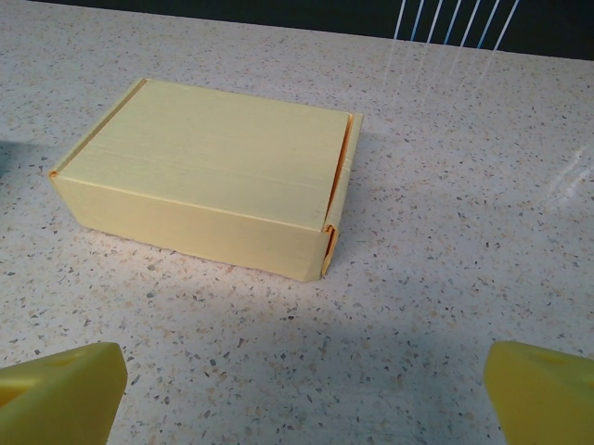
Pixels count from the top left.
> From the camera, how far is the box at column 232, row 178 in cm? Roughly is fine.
19
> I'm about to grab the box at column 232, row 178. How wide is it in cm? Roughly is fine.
15
